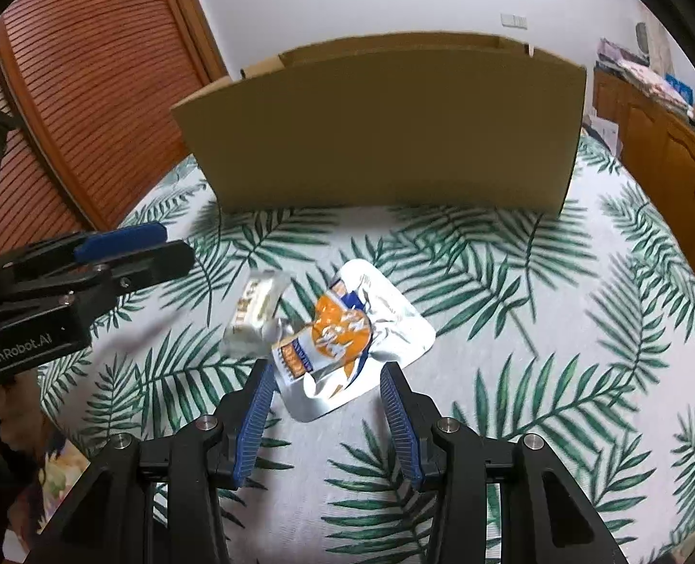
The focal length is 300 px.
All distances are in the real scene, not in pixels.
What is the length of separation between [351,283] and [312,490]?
0.111 meters

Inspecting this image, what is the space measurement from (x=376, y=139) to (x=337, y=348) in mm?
137

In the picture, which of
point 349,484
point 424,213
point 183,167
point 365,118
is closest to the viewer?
point 349,484

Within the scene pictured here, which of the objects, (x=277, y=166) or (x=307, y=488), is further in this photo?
(x=277, y=166)

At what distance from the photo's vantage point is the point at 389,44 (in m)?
0.287

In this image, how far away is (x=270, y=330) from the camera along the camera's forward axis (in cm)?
16.2

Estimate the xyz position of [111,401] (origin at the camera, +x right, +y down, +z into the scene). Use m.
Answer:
(-0.172, 0.087, 0.153)

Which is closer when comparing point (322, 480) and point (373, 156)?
point (322, 480)

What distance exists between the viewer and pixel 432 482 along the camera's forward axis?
0.208ft

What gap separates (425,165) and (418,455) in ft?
0.594

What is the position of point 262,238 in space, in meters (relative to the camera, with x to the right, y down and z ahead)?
(-0.069, -0.035, 0.233)

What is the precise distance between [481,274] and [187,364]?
19.6cm

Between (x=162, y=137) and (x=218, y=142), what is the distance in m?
0.822

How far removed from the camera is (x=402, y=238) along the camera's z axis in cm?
20.4

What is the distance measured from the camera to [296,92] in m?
0.162

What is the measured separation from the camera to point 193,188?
34.5 centimetres

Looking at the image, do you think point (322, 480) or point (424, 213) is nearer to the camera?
point (322, 480)

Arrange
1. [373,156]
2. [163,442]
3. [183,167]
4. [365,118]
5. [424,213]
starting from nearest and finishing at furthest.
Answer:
[163,442] < [365,118] < [373,156] < [424,213] < [183,167]

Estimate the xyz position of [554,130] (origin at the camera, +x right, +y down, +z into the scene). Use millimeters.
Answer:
(136, -99, 140)

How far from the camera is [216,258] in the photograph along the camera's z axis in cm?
23.1

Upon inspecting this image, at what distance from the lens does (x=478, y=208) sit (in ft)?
0.687

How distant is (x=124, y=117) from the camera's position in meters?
0.587

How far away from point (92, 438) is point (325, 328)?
19.5 cm
